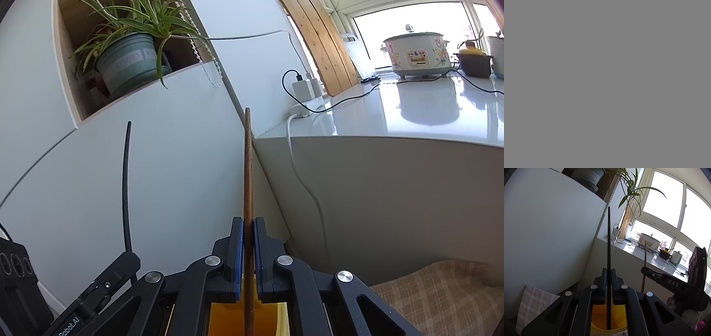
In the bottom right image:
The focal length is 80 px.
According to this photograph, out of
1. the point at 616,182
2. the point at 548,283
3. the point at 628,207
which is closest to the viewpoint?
the point at 548,283

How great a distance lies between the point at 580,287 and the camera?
56.3 cm

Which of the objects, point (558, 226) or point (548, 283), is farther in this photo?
point (548, 283)

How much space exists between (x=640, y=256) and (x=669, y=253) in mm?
709

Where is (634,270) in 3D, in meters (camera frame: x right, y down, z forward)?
(0.133, 0.095, 0.388)

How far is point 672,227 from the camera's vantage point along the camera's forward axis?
813 millimetres

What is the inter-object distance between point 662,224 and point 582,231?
104.9cm

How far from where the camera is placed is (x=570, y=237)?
0.288 meters

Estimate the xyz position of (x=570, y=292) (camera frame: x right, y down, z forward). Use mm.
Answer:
(-36, 40, 67)

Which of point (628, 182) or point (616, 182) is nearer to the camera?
point (628, 182)

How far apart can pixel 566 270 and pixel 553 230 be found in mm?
210

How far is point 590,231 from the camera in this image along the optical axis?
0.386 metres

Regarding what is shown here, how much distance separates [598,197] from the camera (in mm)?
298

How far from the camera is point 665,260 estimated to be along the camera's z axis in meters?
0.757

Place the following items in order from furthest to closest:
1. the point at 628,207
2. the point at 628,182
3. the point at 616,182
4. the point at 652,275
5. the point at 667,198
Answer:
the point at 667,198, the point at 628,207, the point at 616,182, the point at 628,182, the point at 652,275

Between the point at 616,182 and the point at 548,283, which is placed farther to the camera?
the point at 616,182

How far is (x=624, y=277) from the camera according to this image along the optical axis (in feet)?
1.355

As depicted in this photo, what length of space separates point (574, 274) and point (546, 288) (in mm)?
199

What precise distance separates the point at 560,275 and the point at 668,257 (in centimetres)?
103.5

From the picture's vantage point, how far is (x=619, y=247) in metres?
0.417

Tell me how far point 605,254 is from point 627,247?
0.153 meters

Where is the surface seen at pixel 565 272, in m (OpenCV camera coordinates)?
(-0.201, 0.099, 0.345)

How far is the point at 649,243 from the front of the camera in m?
0.751
